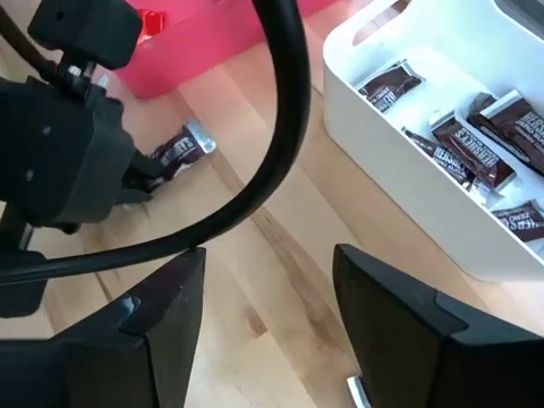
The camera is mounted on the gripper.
What depth does the camera see the spot at (485, 96) at in mm? A rough figure will do.
=> ~298 mm.
Camera distance of the red basket located at (221, 51) in mm? A rough figure will do.
=> ~309 mm.
Estimate how far from the lens the spot at (431, 313) is. Answer in mm. A rough figure will do.
=> ~69 mm.
